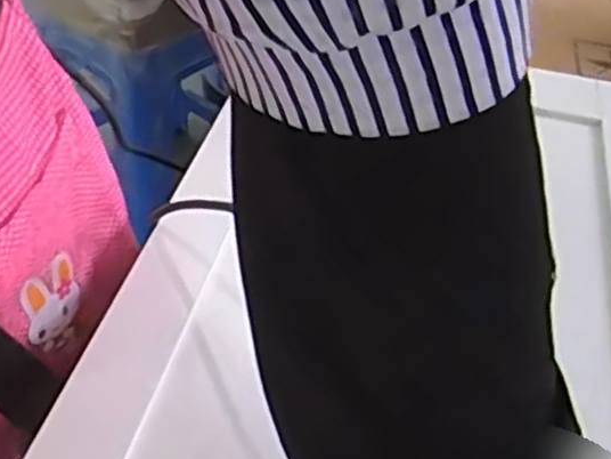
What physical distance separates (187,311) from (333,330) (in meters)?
0.198

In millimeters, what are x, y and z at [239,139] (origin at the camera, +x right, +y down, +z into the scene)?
(-17, -24, 203)

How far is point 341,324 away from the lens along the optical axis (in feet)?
0.685

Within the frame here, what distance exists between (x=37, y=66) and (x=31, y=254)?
9.0 centimetres

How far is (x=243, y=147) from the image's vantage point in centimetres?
20.4

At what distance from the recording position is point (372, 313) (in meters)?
0.202

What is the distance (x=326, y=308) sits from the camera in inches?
8.23

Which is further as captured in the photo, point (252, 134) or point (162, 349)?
point (162, 349)

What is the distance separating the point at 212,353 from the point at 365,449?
0.173 meters

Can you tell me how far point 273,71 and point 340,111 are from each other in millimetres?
17

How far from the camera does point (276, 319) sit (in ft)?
0.727

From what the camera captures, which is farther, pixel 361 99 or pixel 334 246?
pixel 334 246

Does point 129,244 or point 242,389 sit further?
point 129,244

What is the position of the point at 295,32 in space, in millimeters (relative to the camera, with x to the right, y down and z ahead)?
(-2, -38, 148)

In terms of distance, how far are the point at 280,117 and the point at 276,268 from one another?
4.9cm

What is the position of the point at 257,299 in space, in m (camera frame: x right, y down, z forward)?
(-0.014, 0.020, 0.225)

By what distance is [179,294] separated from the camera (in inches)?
15.84

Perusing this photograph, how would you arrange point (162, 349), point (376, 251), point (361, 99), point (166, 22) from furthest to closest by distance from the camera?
point (166, 22), point (162, 349), point (376, 251), point (361, 99)

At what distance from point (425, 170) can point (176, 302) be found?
0.251 meters

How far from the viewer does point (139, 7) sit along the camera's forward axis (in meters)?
1.221

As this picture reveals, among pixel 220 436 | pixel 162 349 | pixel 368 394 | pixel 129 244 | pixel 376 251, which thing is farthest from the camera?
pixel 129 244

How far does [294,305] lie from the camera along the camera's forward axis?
21.5 centimetres

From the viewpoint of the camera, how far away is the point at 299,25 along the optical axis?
0.146 m
